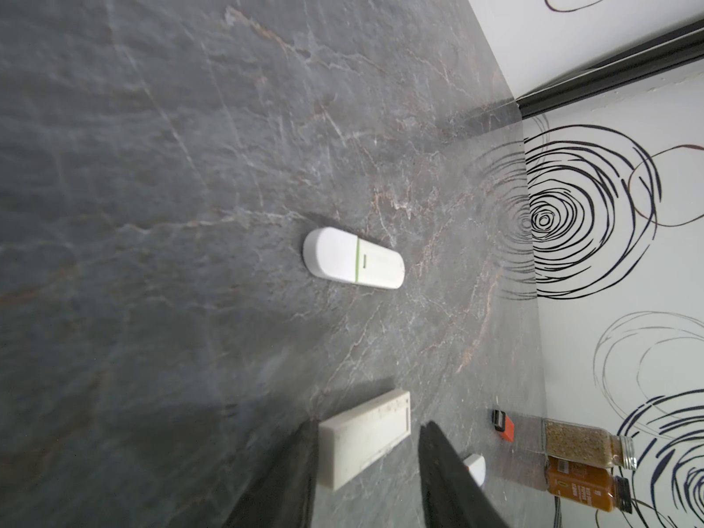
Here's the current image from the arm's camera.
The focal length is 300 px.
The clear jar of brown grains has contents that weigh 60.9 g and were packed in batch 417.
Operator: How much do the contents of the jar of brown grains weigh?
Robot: 60.9 g
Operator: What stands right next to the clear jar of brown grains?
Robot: An orange jar
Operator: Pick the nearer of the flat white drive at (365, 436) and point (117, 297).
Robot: Point (117, 297).
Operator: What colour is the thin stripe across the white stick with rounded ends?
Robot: Green
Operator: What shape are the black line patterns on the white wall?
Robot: Circular
